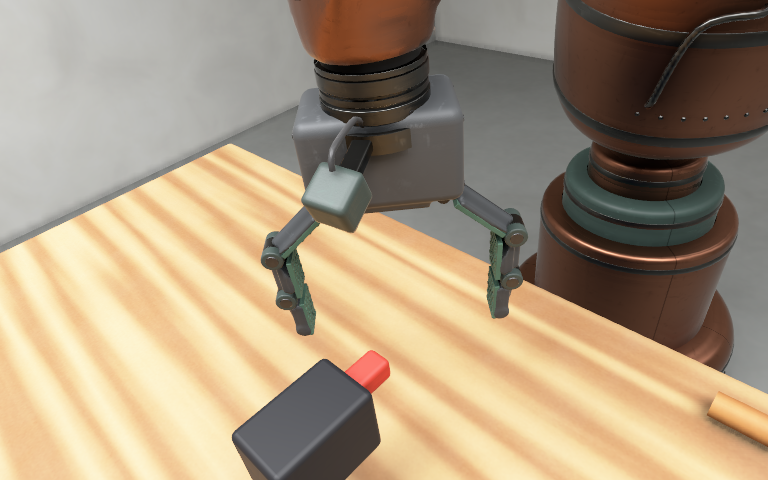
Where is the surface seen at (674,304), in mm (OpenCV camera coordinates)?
(570, 126, 1021)

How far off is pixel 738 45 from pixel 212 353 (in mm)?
745

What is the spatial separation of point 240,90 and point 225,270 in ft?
7.241

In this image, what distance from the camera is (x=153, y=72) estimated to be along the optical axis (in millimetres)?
2285

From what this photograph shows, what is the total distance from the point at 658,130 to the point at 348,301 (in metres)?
0.569

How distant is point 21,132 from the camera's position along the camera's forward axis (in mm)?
2012

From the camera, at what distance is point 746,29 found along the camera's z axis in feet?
2.165

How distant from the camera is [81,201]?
7.433 ft

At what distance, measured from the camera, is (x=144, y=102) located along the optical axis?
230.4 cm

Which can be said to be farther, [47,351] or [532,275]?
[532,275]

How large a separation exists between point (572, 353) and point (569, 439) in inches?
3.49

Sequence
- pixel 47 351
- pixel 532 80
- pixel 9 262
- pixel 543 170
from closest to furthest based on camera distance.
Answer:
pixel 47 351 < pixel 9 262 < pixel 543 170 < pixel 532 80

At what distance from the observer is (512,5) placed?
3.026m

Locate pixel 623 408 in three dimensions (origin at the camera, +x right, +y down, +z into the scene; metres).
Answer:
(0.198, 0.139, 0.430)

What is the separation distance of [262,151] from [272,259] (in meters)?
2.257

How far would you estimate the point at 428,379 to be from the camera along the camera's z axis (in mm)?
474

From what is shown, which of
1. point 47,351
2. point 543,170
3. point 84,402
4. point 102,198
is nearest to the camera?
point 84,402

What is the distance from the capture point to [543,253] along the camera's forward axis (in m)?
1.161

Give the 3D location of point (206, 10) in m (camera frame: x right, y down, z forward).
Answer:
(-0.802, -1.037, 2.353)

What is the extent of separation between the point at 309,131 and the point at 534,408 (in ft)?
1.001

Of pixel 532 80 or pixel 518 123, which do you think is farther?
pixel 532 80

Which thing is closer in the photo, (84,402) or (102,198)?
(84,402)

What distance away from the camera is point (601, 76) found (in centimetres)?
79.0
